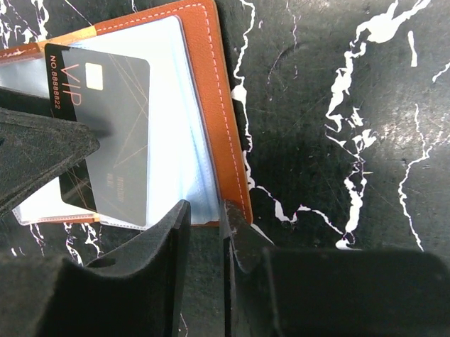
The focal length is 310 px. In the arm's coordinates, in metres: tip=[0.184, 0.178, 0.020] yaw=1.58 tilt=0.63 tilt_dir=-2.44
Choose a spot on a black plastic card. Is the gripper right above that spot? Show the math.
Black plastic card: at (98, 81)
Spot straight below the gripper: (203, 205)
Error right in the image ≈ -0.048 m
Error up in the image ≈ 0.057 m
Image right, in the arm's axes = (cos(yaw), sin(yaw)) = (cos(1.58), sin(1.58)) = (-0.009, 1.000)
Image up, in the arm's axes = (-sin(yaw), cos(yaw)) = (-1.000, -0.009)
Move = error right × image right + error up × image up = -0.048 × (-0.009, 1.000) + 0.057 × (-1.000, -0.009) = (-0.057, -0.049) m
Target = tip + move = (0.184, 0.178) + (-0.057, -0.049) = (0.127, 0.129) m
Length of the move = √((-0.057)² + (-0.049)²) = 0.075 m
Lined up (within 0.02 m)? 0.075 ≥ 0.02, so no
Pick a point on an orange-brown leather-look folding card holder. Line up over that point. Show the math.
Orange-brown leather-look folding card holder: at (202, 20)
Spot straight below the gripper: (203, 205)
Error right in the image ≈ -0.001 m
Error up in the image ≈ 0.081 m
Image right, in the arm's axes = (cos(yaw), sin(yaw)) = (cos(1.58), sin(1.58)) = (-0.009, 1.000)
Image up, in the arm's axes = (-sin(yaw), cos(yaw)) = (-1.000, -0.009)
Move = error right × image right + error up × image up = -0.001 × (-0.009, 1.000) + 0.081 × (-1.000, -0.009) = (-0.081, -0.002) m
Target = tip + move = (0.184, 0.178) + (-0.081, -0.002) = (0.103, 0.176) m
Length of the move = √((-0.081)² + (-0.002)²) = 0.081 m
Lined up to begin with (within 0.02 m)? 0.081 ≥ 0.02, so no
